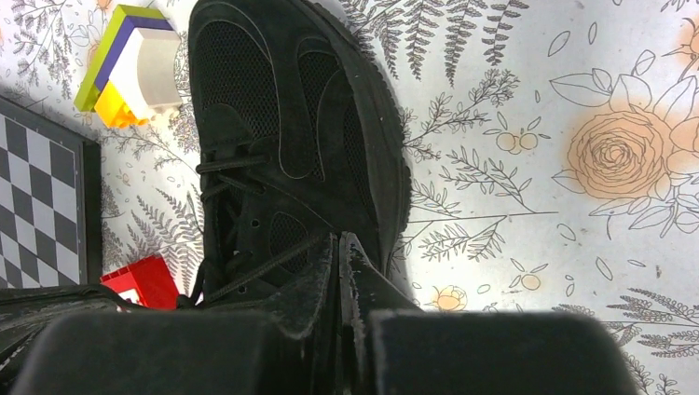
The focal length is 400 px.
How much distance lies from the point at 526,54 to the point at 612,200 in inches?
3.16

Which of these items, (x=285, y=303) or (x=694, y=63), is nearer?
(x=285, y=303)

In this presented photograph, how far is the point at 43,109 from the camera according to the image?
1.243ft

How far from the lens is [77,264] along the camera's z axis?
0.39 meters

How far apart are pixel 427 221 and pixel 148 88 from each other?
0.679 feet

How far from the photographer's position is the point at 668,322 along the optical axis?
194 mm

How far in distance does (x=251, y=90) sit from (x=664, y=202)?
19.5 centimetres

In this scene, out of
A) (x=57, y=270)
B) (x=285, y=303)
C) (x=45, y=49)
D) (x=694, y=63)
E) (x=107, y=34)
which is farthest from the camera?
(x=57, y=270)

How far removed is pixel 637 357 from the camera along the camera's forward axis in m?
0.20

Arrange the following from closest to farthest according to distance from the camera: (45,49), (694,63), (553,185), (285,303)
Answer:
(285,303), (694,63), (553,185), (45,49)

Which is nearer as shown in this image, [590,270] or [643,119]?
[643,119]

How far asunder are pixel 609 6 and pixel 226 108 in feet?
0.57

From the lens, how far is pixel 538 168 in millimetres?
201

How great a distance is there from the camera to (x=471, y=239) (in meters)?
0.23

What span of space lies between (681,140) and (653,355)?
0.11 metres

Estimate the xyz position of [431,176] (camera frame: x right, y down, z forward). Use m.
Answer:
(0.046, -0.012, 0.227)

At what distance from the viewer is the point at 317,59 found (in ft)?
0.61

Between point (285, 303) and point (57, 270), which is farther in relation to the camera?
point (57, 270)

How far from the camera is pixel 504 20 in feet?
0.62

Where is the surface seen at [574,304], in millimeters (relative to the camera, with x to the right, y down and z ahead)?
(117, 56, 211)

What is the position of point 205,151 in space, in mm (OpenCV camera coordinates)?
(-71, -23, 197)

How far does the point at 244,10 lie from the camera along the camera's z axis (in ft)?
0.60

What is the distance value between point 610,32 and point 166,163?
0.30 metres
